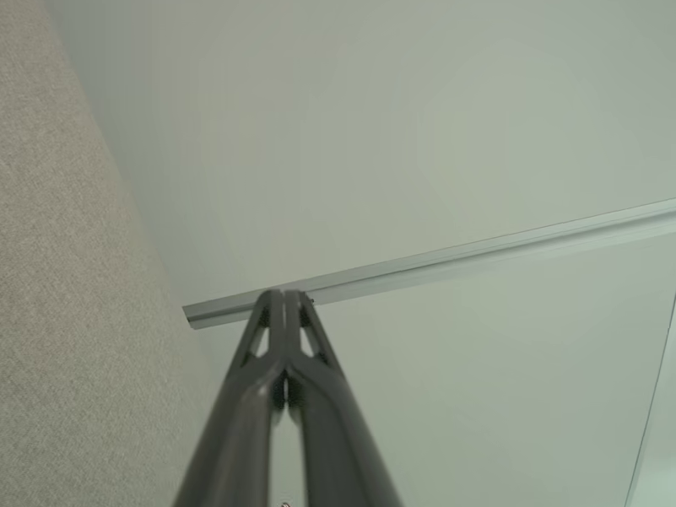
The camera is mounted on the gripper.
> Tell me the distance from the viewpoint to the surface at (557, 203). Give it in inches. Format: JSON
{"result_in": 27.5}
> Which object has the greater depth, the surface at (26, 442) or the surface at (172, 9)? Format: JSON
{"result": "surface at (172, 9)"}
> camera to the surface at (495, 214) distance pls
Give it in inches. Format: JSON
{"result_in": 27.5}
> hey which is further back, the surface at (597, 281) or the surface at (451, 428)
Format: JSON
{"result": "surface at (451, 428)"}
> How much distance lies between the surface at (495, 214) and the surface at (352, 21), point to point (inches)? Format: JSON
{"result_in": 14.6}
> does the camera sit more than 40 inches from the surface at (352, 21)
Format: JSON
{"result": false}
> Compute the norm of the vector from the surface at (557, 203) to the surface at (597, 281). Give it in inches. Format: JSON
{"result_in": 7.3}
